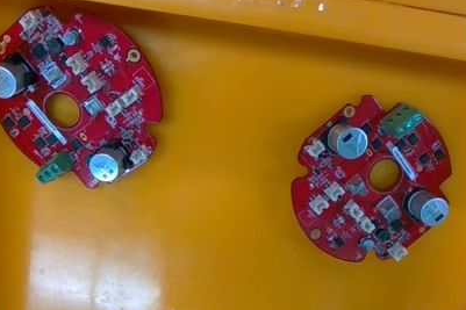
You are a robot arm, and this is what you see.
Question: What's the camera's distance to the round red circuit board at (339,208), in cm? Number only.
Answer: 25.0

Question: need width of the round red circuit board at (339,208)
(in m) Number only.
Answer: 0.091

